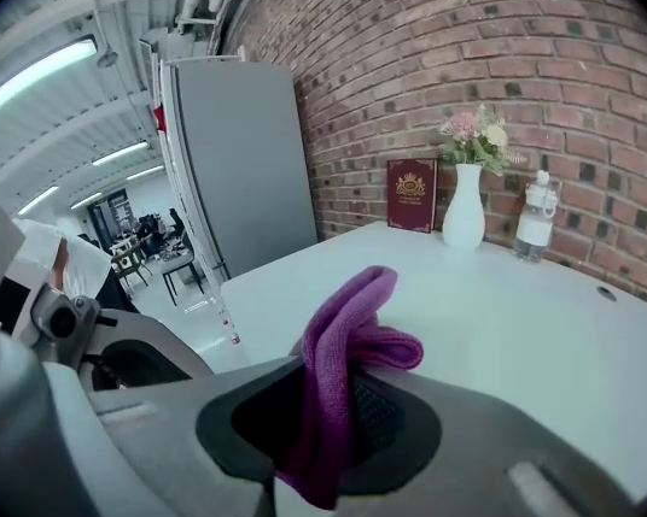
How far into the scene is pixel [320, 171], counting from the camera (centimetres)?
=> 87 centimetres.
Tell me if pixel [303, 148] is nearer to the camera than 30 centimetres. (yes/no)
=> No.
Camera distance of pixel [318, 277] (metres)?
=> 0.38 metres.
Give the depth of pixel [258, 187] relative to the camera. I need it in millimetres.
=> 715 millimetres.
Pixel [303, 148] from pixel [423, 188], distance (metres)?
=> 0.59 metres.
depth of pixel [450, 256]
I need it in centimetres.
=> 37 centimetres.
